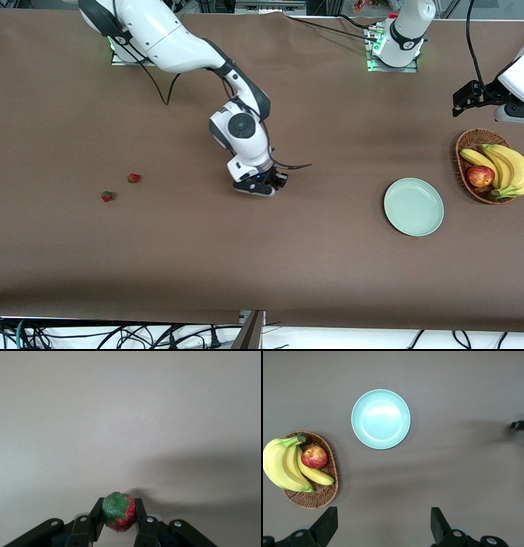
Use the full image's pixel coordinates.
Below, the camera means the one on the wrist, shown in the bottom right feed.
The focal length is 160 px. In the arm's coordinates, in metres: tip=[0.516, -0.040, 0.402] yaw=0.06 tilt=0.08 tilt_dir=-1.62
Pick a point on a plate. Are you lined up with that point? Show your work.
Plate: at (381, 419)
Spot straight below the gripper: (393, 449)
Error right in the image ~ -0.037 m
Error up in the image ~ 0.106 m
Image right, in the arm's axes = (cos(yaw), sin(yaw)) = (cos(0.06), sin(0.06)) = (0.998, 0.060)
Image up, in the arm's axes = (-sin(yaw), cos(yaw)) = (-0.060, 0.998)
Move = error right * image right + error up * image up = -0.037 * (0.998, 0.060) + 0.106 * (-0.060, 0.998) = (-0.043, 0.104) m
Target = tip + move = (0.516, -0.040) + (-0.043, 0.104) = (0.473, 0.064) m
Length of the move = sqrt((-0.043)**2 + 0.104**2) = 0.113 m
Lined up (within 0.02 m)? 0.113 >= 0.02, so no
